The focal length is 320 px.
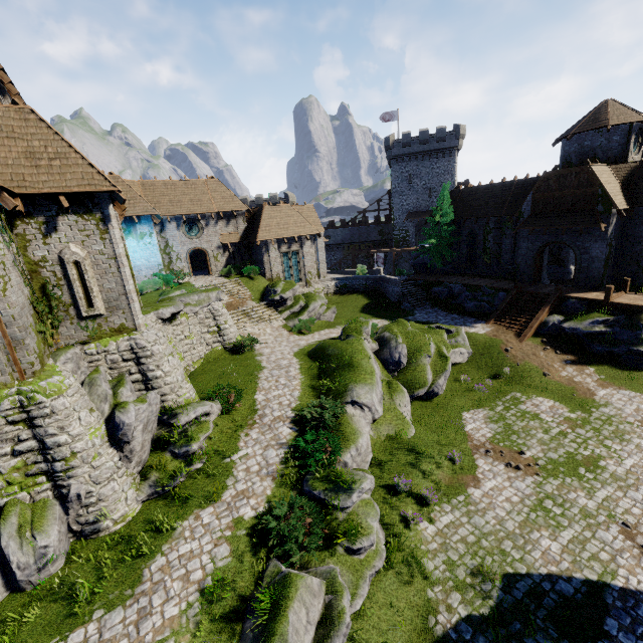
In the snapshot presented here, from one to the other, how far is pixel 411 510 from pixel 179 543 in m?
7.99

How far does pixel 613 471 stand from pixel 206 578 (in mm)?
15979

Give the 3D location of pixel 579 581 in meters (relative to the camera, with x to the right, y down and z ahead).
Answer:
(7.77, 7.83, 9.70)

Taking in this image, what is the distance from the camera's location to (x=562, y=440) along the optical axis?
50.4 feet

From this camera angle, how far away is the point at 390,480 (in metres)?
13.4

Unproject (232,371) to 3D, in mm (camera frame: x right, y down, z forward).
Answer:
(-5354, 2995, 19359)

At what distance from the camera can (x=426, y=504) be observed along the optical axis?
1258 centimetres

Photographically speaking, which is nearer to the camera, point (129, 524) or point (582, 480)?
point (129, 524)

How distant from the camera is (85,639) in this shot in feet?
25.4

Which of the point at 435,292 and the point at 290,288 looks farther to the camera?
the point at 435,292

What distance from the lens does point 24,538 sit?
895 centimetres

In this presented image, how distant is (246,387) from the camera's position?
17.3 meters

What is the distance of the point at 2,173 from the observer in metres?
10.8

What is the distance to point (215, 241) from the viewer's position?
31844 millimetres

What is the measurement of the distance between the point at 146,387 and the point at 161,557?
657 centimetres

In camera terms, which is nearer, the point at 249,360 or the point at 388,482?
the point at 388,482

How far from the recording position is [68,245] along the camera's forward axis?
12062mm

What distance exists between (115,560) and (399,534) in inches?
350

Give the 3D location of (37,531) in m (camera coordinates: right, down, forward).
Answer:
(-8.02, 5.95, 9.09)

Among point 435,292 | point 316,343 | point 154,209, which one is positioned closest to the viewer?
point 316,343

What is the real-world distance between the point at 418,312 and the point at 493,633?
2389 centimetres

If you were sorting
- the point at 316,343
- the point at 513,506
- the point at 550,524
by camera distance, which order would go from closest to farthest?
the point at 550,524 < the point at 513,506 < the point at 316,343

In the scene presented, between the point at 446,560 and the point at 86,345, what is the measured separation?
15.4 m
